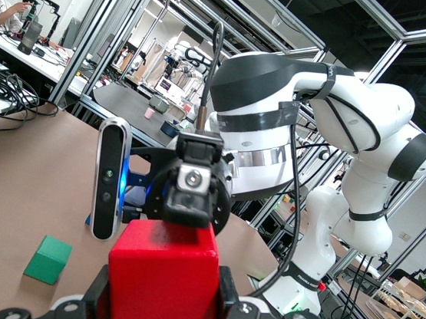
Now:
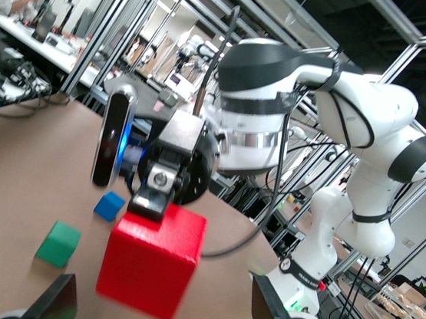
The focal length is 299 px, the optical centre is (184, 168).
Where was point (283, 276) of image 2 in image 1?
[282, 278]
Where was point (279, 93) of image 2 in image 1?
moved
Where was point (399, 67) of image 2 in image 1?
[386, 64]
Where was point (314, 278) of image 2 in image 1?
[313, 279]
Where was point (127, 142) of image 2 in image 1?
moved
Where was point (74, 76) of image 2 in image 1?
[61, 86]
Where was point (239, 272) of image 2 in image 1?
[238, 277]
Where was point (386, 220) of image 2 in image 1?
[383, 217]
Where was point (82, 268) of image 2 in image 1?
[74, 284]
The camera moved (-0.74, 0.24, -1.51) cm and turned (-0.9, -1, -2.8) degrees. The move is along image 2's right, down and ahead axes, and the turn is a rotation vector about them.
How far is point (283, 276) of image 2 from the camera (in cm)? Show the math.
In image 1: (282, 278)
Lens distortion: small
Without the rotation = (282, 278) rotated by (0.9, 1, 2.8) degrees = (282, 278)
Parallax in y = 278 − 276 = 2 px, too small to triangulate
Estimated depth ≈ 93.4 cm
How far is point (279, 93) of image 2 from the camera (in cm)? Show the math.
In image 1: it moved, so can't triangulate
Estimated depth ≈ 39.8 cm
